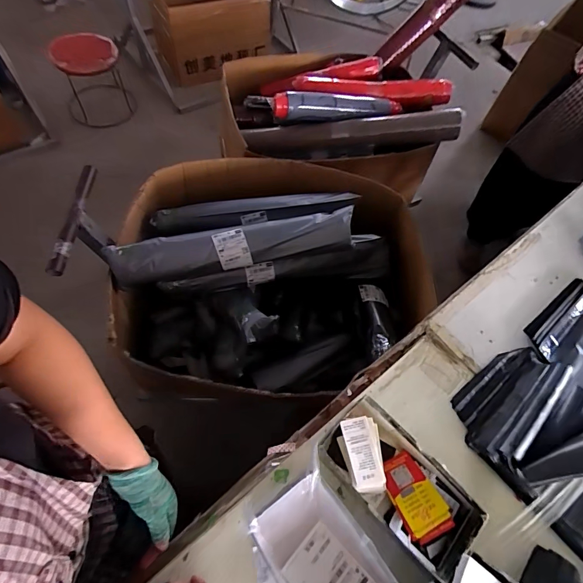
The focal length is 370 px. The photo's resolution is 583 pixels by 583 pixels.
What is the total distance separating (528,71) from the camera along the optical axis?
1914 millimetres

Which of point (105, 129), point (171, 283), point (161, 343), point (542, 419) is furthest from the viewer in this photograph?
point (105, 129)

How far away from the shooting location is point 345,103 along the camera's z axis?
124.2cm

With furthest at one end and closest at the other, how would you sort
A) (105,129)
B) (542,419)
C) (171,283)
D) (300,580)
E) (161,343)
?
(105,129) → (161,343) → (171,283) → (542,419) → (300,580)

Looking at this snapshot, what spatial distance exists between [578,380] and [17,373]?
804 mm

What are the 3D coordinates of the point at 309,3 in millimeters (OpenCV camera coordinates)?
(105, -1696, 2150)

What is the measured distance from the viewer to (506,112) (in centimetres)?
211.9

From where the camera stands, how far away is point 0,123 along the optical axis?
1.32 meters

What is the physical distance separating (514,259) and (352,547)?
61.9 centimetres

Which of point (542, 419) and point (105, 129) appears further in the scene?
point (105, 129)

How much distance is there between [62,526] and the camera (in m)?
0.34

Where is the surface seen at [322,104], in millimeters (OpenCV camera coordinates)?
(102, -619, 1209)

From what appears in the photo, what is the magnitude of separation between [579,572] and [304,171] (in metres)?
1.03

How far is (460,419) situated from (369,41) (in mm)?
2354

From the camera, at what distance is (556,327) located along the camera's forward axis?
0.67 metres

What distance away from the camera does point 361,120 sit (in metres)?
1.26

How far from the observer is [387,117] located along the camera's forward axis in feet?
4.10

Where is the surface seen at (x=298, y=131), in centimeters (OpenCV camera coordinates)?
(2.5, -55.1, 125.8)

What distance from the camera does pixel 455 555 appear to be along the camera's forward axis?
46.9cm

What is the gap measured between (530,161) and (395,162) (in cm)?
51.1

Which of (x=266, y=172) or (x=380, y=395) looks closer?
(x=380, y=395)

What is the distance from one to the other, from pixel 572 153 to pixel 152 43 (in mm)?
1827
